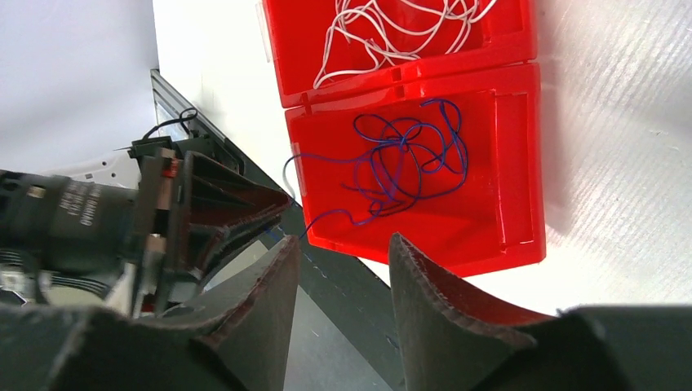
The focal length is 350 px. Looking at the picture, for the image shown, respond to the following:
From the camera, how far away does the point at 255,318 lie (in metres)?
0.081

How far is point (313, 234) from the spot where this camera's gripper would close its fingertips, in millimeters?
163

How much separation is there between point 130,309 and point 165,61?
661 mm

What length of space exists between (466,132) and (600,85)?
0.086 meters

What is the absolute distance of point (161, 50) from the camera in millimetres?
687

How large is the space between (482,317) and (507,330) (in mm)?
22

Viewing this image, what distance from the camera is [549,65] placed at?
0.211 meters

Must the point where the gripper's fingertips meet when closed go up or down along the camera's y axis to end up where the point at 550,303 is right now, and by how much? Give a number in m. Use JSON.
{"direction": "down", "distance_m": 0.058}

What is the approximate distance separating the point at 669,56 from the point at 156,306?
28.2 centimetres

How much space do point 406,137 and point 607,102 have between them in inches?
5.56

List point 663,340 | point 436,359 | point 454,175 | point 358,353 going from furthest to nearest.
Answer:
point 358,353 > point 454,175 > point 436,359 > point 663,340

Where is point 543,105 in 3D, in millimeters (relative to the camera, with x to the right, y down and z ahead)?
(123, -59, 219)

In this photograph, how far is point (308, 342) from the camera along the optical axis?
0.564 meters

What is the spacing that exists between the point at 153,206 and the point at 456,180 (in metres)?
0.211

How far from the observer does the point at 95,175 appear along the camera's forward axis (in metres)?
0.498

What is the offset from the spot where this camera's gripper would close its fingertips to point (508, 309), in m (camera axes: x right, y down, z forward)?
(0.033, 0.004, -0.080)

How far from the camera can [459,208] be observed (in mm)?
283

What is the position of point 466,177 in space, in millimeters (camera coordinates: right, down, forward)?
(92, -17, 271)

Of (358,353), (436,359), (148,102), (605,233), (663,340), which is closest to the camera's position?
(663,340)

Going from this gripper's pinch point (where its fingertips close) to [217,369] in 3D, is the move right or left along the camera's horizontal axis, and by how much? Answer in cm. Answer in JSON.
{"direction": "left", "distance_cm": 2.0}

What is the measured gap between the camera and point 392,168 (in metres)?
0.321

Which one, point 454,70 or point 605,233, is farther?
point 605,233

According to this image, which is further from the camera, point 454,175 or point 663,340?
point 454,175

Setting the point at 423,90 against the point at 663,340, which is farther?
the point at 423,90

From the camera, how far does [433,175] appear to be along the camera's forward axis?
29.3 cm

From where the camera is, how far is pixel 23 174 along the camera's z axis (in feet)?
0.584

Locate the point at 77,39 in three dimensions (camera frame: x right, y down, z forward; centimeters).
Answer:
(-50.6, -29.9, 65.4)
